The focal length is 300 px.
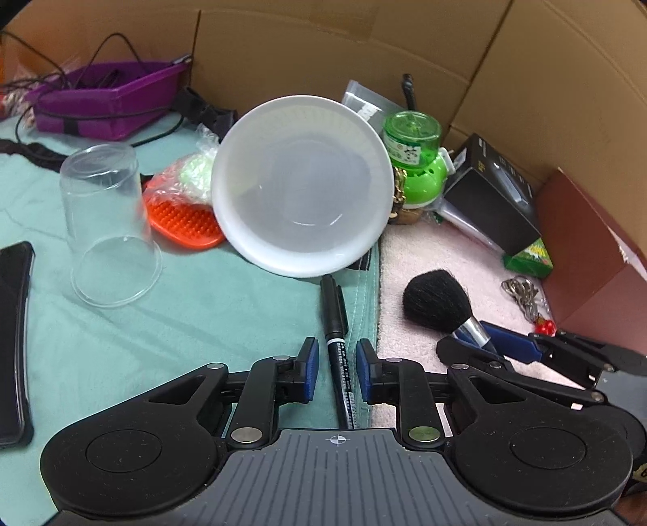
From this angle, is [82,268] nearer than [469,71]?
Yes

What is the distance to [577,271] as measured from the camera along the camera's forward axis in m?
0.240

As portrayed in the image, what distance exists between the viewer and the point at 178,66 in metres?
0.267

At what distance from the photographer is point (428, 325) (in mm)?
196

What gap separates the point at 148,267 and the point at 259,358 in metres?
0.096

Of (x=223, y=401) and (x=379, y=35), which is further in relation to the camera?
(x=379, y=35)

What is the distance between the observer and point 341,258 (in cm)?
20.2

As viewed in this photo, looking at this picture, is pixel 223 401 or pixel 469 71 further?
pixel 469 71

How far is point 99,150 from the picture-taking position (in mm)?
115

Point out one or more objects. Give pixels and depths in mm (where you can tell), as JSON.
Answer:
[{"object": "purple tray", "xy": [108, 93], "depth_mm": 193}, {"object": "black marker", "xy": [335, 319], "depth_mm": 170}, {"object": "white bowl", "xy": [301, 182], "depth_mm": 217}, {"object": "teal cloth", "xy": [170, 307], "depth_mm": 159}, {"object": "upturned clear cup", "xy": [107, 218]}]

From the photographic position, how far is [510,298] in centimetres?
25.9

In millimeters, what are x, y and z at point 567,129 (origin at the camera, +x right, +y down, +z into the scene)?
(300, -186, 268)

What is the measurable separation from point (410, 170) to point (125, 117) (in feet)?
0.973

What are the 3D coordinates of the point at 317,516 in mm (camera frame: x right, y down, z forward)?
(-3, 41, 39)

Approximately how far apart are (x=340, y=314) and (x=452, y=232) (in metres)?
0.181

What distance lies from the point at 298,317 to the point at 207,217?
0.323 ft

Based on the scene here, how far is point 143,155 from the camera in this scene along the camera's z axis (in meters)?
0.251

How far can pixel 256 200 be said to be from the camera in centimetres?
21.5
